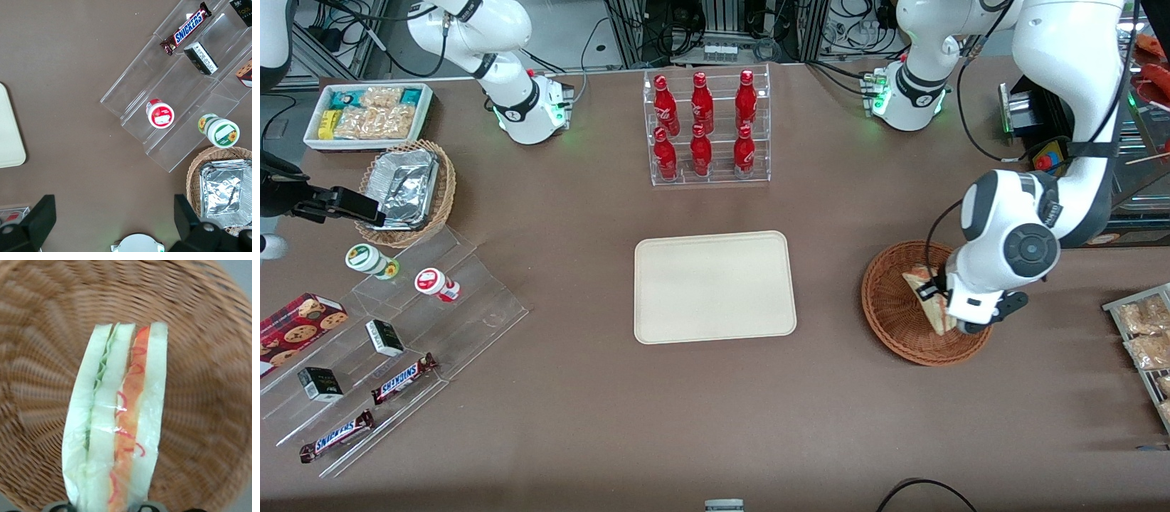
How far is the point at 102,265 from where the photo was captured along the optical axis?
9.29 inches

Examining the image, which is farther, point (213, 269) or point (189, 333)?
point (189, 333)

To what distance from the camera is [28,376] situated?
0.956 ft

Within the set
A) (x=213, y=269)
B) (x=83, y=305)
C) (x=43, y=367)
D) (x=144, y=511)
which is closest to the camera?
(x=144, y=511)

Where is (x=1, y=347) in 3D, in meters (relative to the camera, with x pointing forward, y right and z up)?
(0.275, -0.124, 0.038)

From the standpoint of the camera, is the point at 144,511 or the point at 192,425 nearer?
the point at 144,511

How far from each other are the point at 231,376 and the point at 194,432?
0.07 meters

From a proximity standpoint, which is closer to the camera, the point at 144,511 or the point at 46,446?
the point at 144,511

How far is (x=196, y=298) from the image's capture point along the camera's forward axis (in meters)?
0.23

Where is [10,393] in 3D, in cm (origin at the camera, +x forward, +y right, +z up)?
(29.8, -12.5, -0.8)

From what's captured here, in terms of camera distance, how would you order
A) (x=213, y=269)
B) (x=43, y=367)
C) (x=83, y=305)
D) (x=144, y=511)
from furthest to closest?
(x=43, y=367), (x=83, y=305), (x=213, y=269), (x=144, y=511)

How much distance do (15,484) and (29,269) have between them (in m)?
0.21

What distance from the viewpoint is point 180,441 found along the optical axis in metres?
0.28

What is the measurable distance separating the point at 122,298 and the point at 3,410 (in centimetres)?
17.3

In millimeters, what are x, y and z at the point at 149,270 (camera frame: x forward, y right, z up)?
(227, 19, 94)

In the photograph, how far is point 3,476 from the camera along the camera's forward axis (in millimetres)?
282

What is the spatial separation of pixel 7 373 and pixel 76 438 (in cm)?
19.7

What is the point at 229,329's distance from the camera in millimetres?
218

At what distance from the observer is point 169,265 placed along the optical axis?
209mm

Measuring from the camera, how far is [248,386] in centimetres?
22.4

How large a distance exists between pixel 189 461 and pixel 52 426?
0.501 feet

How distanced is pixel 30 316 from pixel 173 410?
6.66 inches

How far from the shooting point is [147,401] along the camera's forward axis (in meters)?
0.13
